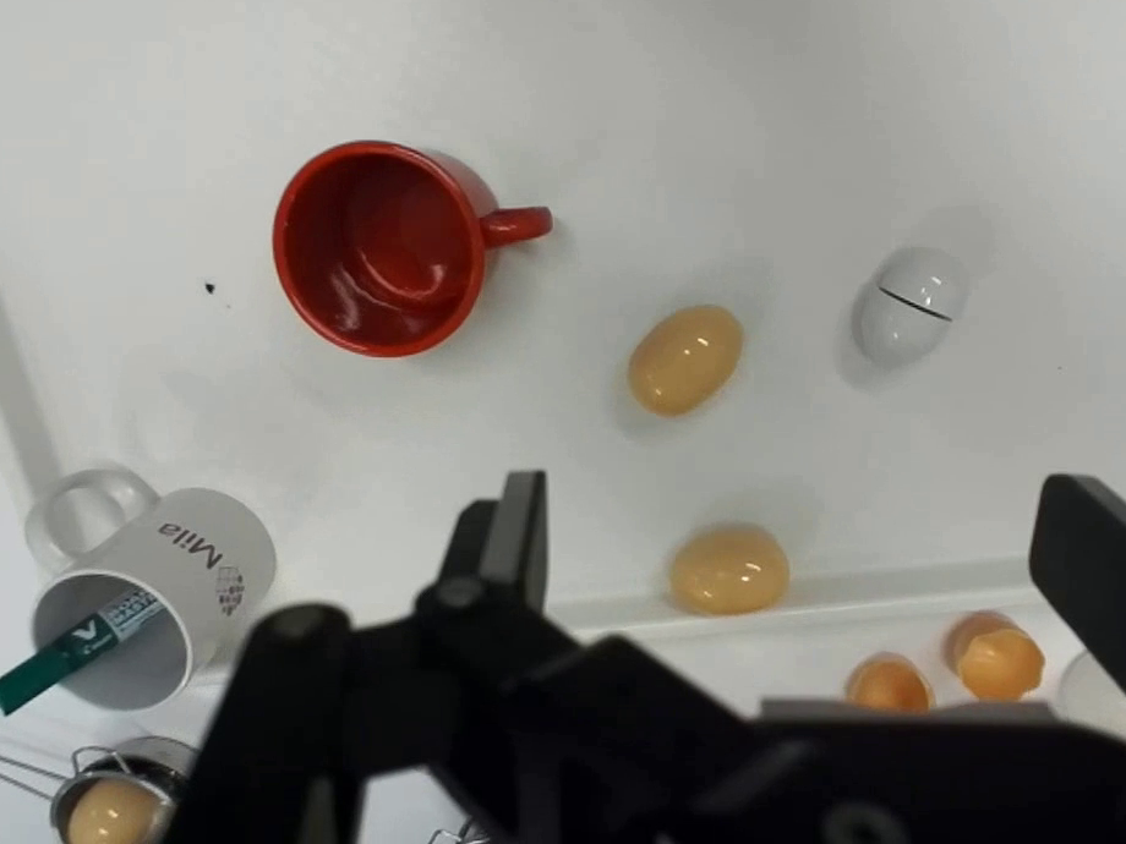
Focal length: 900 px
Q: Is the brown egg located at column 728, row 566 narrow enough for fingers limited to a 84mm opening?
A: Yep
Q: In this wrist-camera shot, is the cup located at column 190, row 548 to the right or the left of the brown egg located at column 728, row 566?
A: Left
